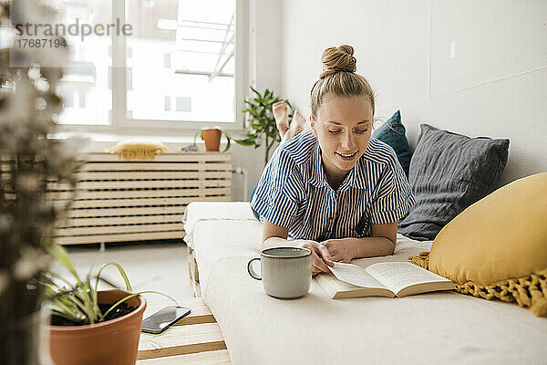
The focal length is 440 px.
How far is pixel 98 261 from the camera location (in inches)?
122

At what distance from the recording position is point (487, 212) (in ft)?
3.45

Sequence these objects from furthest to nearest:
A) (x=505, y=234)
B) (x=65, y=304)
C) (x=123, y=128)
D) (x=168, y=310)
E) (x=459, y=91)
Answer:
(x=123, y=128) > (x=459, y=91) > (x=168, y=310) > (x=505, y=234) > (x=65, y=304)

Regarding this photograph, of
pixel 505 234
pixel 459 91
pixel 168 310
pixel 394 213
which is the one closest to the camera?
pixel 505 234

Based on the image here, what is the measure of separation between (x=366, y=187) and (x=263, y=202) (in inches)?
13.3

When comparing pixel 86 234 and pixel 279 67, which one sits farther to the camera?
pixel 279 67

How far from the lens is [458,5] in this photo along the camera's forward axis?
1.77 meters

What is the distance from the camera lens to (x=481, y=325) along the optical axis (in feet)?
2.55

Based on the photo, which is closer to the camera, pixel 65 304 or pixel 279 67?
pixel 65 304

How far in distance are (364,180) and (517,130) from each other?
0.57 m

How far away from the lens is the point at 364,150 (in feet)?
4.15

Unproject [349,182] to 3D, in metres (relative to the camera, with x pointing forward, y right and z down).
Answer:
(1.35, 0.23, 0.00)

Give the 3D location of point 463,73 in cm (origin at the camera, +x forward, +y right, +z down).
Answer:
(175, 76, -43)

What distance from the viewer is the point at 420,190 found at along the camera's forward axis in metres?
1.71

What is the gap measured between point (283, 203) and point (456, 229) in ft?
1.58

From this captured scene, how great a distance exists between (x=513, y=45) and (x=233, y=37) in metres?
3.14

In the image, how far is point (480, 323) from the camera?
788 millimetres

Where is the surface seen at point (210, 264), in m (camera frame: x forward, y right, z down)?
(1.35, -0.19, 0.25)

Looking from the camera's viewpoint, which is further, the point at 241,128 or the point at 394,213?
the point at 241,128

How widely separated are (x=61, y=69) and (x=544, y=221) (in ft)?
2.97

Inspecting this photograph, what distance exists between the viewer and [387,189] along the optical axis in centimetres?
137

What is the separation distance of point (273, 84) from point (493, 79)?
109 inches

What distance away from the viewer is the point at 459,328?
0.76m
